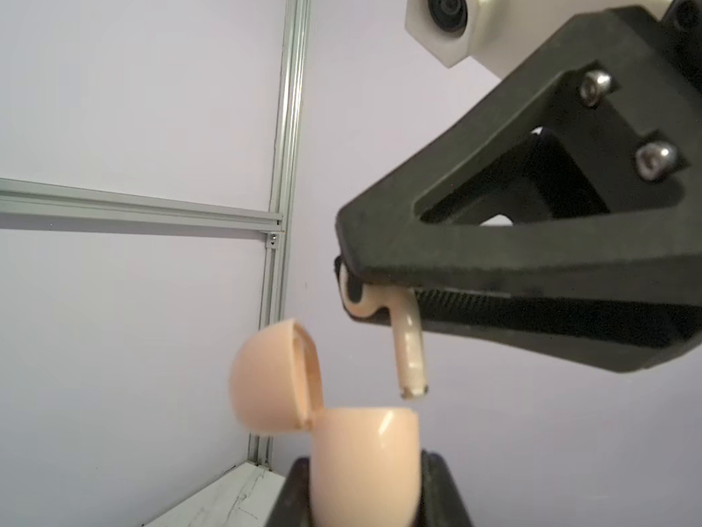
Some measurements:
the pale pink earbud located at <409, 353> camera depth:
9.7 cm.
excess range of the spot at pixel <263, 183> relative to the spot at pixel <159, 40>:
22.0 cm.
the spot at pixel <352, 291> distance to camera:
9.8 cm.
front-most of the spot at pixel <244, 275>, the pale pink charging case located at <364, 515>:
The pale pink charging case located at <364, 515>.
range to the spot at pixel <19, 303>:
48.1 cm.
the spot at pixel <542, 315> depth estimate:
10.7 cm.
direct distance the spot at pixel <159, 40>–the pale pink charging case located at <364, 515>:
62.9 cm.
the spot at pixel <133, 192> z-depth:
57.2 cm.
